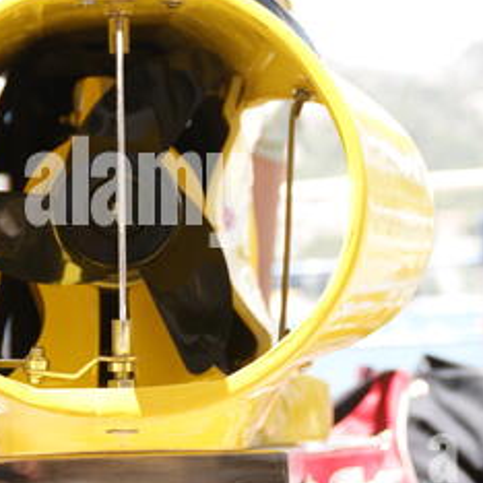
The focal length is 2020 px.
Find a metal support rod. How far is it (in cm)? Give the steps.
Location: (122, 170)
Opposite edges: (118, 17), (126, 323)
Size in pixels = sqrt((126 - 118)**2 + (323 - 17)**2) = 306 px
Real size ~ 25.0 cm
Distance from the camera = focal length * real size / size in pixels = 2020 * 25.0 / 306 = 165.0 cm
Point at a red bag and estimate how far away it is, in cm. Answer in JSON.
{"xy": [364, 451], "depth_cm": 264.4}
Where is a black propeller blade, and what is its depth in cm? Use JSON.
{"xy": [7, 236], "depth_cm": 183.1}
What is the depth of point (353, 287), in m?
1.610
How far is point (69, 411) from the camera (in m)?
1.613
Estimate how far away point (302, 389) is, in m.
1.987
